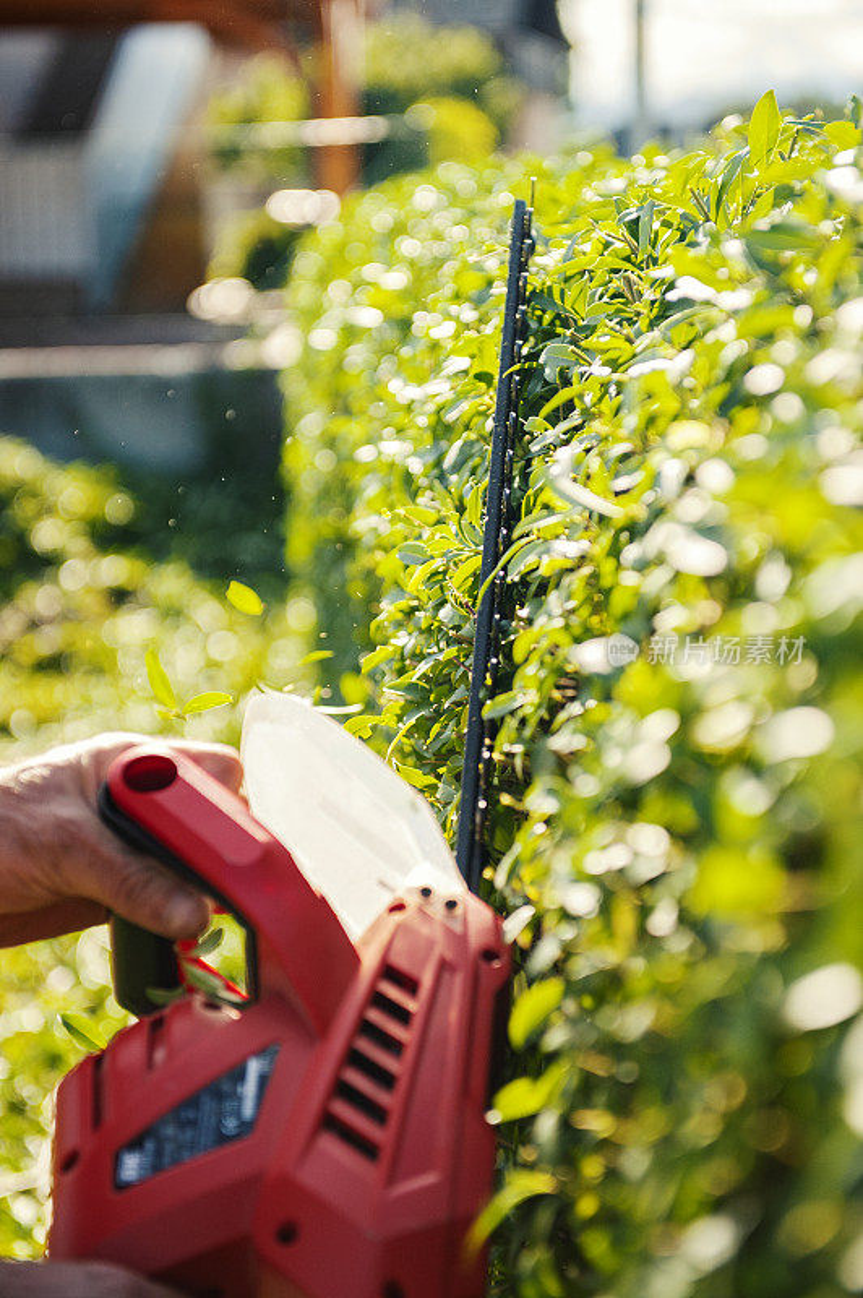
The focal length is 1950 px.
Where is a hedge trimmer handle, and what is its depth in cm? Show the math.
Pixel: (226, 875)
Opposite edges: (112, 765), (330, 1018)
Span in the image = √((330 − 112)² + (1018 − 765)²) = 334 px
Physical span ≈ 16.7 cm
Depth = focal length × physical span / span in the image = 1950 × 16.7 / 334 = 97.5 cm
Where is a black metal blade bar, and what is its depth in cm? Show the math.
Pixel: (490, 558)
Opposite edges: (471, 885), (519, 198)
Span in the image = √((519 − 471)² + (885 − 198)²) = 689 px
Physical span ≈ 38.5 cm
Depth = focal length × physical span / span in the image = 1950 × 38.5 / 689 = 109.0 cm
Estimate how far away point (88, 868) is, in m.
1.073
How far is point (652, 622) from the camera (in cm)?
87.0
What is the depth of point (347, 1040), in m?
0.912
